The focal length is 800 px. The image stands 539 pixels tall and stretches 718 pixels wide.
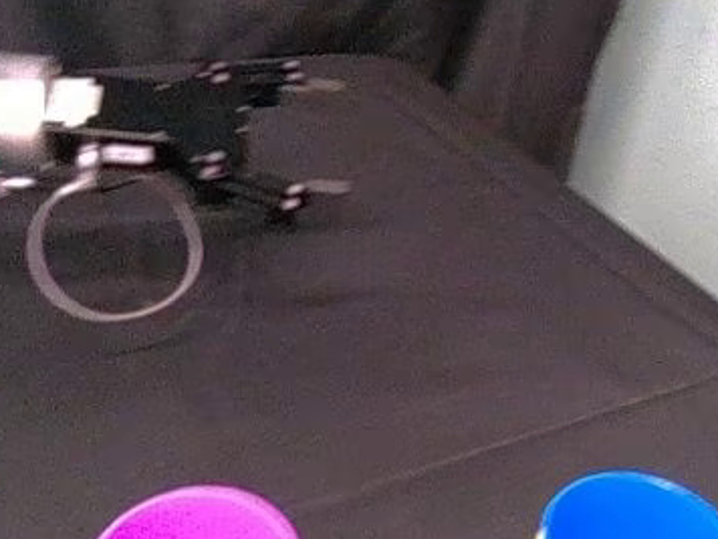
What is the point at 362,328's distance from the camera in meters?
0.480

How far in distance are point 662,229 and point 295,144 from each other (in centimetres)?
48.7

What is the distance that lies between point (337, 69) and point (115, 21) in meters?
0.224

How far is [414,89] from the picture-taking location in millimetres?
832

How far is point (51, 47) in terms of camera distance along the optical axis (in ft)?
2.671

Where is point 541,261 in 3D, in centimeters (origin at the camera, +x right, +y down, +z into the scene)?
(12.9, -0.5, 55.8)

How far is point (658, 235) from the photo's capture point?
95.0 centimetres

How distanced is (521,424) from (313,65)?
557 mm

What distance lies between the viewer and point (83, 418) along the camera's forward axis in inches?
15.79

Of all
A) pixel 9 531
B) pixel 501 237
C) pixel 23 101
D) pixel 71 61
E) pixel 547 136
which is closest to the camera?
pixel 9 531

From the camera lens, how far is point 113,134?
40.2cm

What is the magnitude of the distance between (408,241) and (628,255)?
161 mm

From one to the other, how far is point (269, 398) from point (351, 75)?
0.510 m

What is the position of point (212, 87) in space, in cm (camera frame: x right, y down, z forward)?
(-7.6, -9.4, 43.3)

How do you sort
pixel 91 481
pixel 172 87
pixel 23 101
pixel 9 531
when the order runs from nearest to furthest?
pixel 9 531, pixel 91 481, pixel 23 101, pixel 172 87

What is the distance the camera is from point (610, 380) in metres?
0.451

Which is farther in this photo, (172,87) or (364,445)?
(172,87)

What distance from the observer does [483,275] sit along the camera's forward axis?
1.765 feet

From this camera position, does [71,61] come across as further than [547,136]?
No

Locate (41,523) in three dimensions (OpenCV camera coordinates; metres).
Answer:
(-0.139, 0.111, 0.344)

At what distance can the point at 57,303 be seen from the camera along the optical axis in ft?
1.572

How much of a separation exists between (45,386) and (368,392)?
170 mm

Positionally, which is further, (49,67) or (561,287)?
(561,287)
